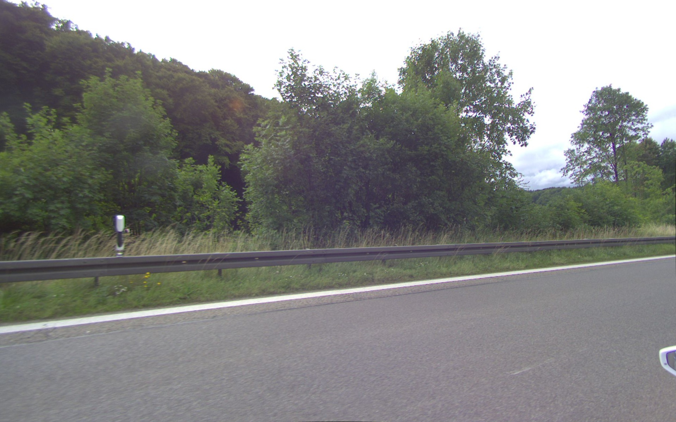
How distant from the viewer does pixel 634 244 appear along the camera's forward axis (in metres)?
15.2

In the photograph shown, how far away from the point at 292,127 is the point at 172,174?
632cm

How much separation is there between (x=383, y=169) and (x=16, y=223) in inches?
455

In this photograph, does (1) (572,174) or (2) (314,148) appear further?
(1) (572,174)

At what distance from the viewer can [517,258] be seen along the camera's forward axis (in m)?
10.5

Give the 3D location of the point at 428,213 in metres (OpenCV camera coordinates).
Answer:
(3.23, -0.01, 12.77)

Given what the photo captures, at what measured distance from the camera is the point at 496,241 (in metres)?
10.4

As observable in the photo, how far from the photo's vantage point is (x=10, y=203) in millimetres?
9411

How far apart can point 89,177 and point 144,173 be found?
4.79m

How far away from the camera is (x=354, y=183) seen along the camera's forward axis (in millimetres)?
12101

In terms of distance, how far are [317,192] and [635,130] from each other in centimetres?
5310

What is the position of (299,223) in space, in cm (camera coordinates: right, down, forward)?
(-120, 28, 1001)

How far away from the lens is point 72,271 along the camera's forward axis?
17.8 ft

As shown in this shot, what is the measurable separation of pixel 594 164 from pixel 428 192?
48202mm

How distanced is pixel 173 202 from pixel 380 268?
9.19 metres

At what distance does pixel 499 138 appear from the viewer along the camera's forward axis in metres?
23.5

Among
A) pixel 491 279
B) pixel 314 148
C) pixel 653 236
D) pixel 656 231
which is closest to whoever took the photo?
pixel 491 279

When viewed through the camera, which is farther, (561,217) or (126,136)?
(561,217)

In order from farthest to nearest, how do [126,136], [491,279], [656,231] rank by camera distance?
[656,231], [126,136], [491,279]

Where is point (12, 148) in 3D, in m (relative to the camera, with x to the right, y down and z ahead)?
(-9.89, -1.88, 10.43)

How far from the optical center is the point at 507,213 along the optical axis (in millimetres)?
16147

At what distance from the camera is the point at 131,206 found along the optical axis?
1232 centimetres

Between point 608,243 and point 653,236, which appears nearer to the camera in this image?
point 608,243
